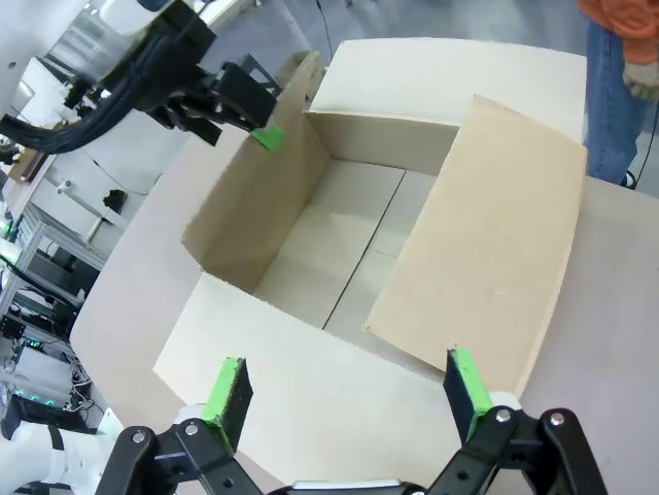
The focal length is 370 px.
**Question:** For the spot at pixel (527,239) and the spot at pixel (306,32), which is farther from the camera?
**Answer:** spot at pixel (306,32)

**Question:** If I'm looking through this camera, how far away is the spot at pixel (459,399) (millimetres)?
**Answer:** 118

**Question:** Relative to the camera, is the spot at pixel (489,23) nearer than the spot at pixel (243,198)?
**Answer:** no

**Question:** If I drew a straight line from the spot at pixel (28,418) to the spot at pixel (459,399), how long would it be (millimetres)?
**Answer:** 2129

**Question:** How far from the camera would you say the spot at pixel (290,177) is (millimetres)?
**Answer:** 485

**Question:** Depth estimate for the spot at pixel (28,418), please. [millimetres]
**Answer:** 1310

